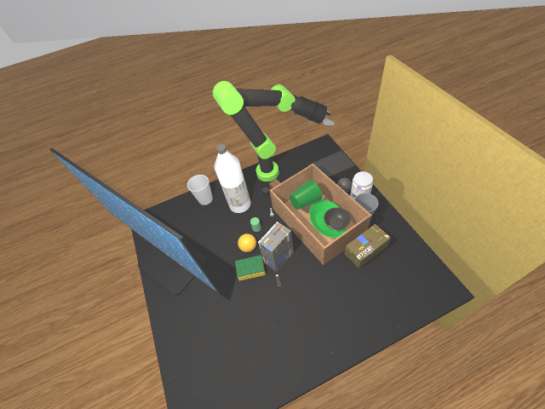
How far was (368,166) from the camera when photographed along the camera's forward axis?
1726 millimetres

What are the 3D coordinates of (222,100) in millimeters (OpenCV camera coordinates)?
(-149, -310, 910)

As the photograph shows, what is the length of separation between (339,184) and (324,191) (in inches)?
2.41

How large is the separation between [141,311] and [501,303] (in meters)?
2.139

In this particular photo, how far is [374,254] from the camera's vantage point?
1011 mm

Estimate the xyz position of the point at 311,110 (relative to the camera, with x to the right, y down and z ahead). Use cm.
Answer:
(15.1, -36.6, 118.1)

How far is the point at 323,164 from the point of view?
1.272 m

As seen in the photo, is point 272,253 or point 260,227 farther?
point 260,227

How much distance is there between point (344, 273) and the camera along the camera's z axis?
1.008 metres

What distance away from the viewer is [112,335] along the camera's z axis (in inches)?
73.28

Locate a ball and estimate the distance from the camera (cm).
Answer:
[247,243], 104.7 cm

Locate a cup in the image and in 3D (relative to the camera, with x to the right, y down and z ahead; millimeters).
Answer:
(199, 184), at (-295, -81, 1230)

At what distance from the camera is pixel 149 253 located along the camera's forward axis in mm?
1125

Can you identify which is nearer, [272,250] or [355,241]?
[272,250]

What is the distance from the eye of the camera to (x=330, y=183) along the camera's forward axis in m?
1.099

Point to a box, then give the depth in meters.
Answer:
(335, 164), 1.262 meters

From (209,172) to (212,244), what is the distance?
60.32 inches

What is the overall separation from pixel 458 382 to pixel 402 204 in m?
0.933

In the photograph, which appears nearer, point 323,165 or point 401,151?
point 323,165

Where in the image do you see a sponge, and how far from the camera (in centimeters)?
(249, 267), 101.7 centimeters

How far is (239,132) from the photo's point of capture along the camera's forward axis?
9.284 ft
